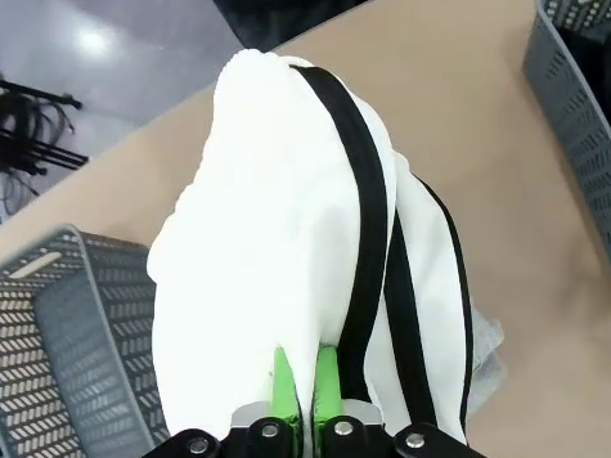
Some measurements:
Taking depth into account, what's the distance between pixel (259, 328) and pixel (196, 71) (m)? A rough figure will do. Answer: The distance is about 1.53 meters.
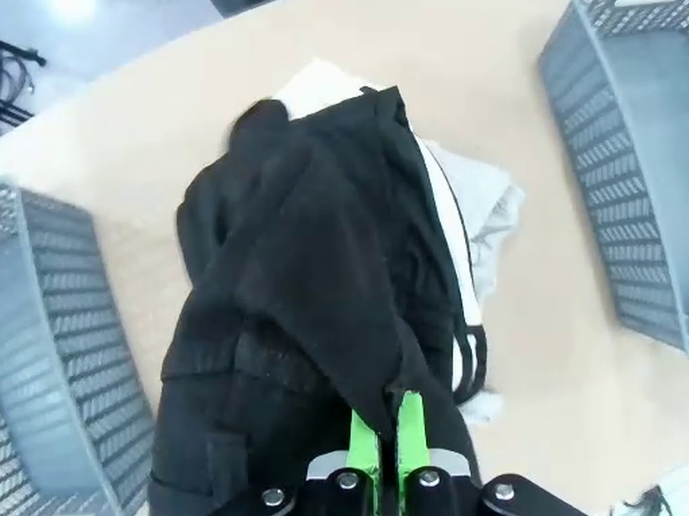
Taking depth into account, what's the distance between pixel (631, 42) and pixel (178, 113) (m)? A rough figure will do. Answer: The distance is about 0.45 meters.
